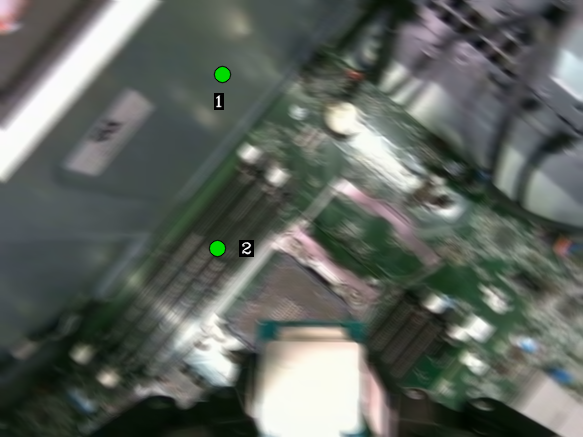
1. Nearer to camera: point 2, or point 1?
Comparing point 2 and point 1, the smaller distance from the camera belongs to point 1.
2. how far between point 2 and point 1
The direct distance between point 2 and point 1 works out to 10.4cm.
